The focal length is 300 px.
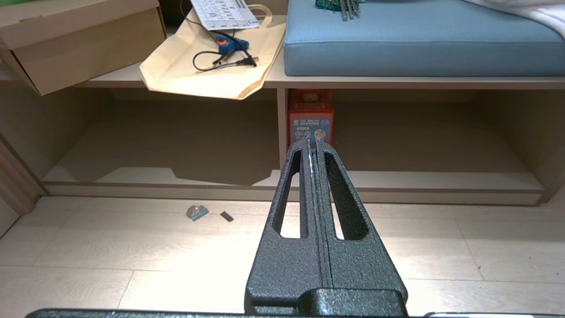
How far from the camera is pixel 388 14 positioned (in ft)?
2.296

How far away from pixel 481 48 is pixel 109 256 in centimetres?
103.5

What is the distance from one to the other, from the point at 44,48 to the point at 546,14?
1.056 metres

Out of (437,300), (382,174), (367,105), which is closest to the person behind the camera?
(437,300)

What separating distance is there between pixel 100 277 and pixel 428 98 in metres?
1.284

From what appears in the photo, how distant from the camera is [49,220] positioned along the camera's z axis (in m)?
0.900

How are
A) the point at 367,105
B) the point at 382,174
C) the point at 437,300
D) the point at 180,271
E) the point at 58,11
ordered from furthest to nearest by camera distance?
1. the point at 367,105
2. the point at 382,174
3. the point at 180,271
4. the point at 437,300
5. the point at 58,11

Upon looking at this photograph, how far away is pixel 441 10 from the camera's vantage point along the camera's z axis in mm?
716

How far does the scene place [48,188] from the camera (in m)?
0.949

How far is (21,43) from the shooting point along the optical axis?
0.579 metres

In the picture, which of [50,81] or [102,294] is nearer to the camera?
[50,81]

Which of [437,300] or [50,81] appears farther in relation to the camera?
[437,300]

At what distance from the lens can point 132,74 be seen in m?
0.704

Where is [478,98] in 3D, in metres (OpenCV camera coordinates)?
(0.769, -0.239, 1.154)

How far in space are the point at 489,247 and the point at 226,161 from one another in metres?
0.795

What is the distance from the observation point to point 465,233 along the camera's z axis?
32.56 inches

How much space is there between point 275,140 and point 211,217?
0.333 metres

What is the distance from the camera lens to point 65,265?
2.589 ft

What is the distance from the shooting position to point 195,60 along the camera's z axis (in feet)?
2.429

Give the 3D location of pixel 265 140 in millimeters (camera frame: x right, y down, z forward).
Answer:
(-58, -66, 1031)

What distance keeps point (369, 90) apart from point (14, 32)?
1.174 metres

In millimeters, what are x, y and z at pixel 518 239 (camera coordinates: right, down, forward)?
(656, 224, 811)

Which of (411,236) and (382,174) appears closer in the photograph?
(411,236)
